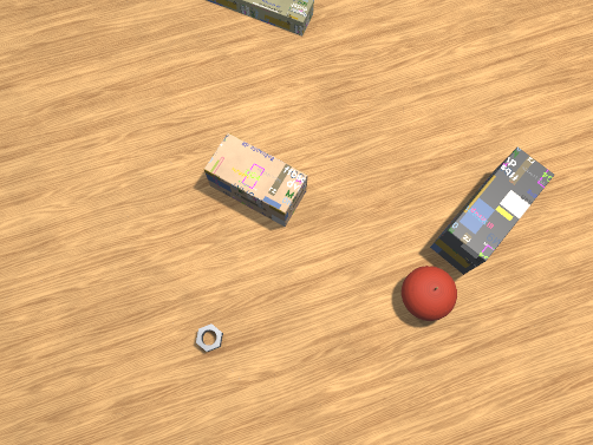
lens-to-nut at pixel column 203, row 332 distance (cm):
75
the nut at pixel column 203, row 332 → the box at pixel column 492, row 211 length (cm):
42
the box at pixel column 492, row 211 distance from viewpoint (cm):
72
the spot at pixel column 337, row 158 depth estimate (cm):
84
the spot at pixel column 191, row 326 observed depth (cm):
77
